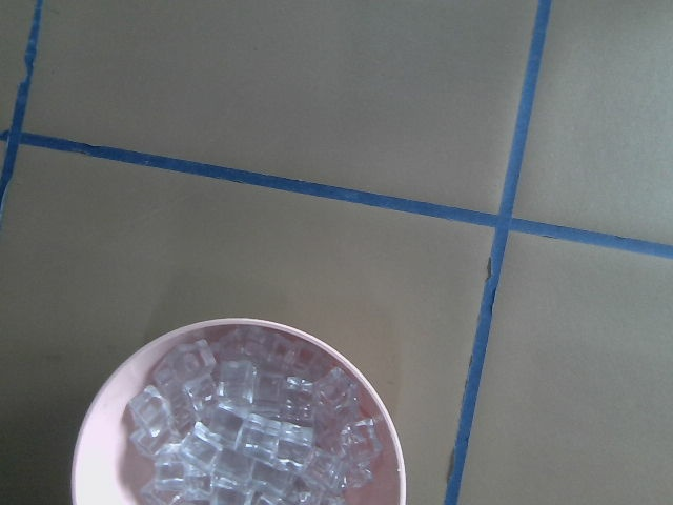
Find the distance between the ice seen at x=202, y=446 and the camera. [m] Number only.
0.325
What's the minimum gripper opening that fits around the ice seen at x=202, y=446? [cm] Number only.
2.4
